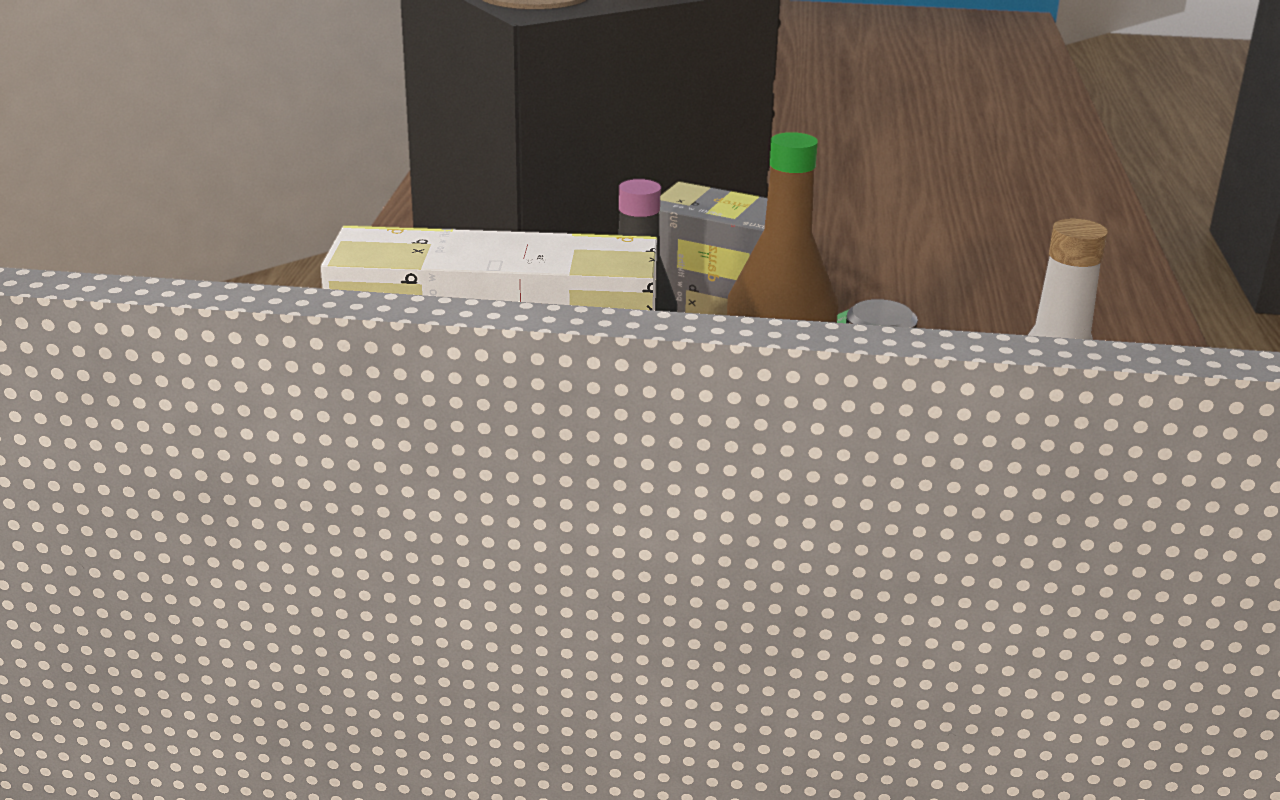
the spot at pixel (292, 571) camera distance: 51.3 cm
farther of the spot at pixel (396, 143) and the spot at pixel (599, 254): The spot at pixel (396, 143)
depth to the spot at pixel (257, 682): 53.8 cm
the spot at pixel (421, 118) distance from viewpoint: 149.1 cm
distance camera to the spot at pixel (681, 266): 123.3 cm
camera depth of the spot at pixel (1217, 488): 45.8 cm
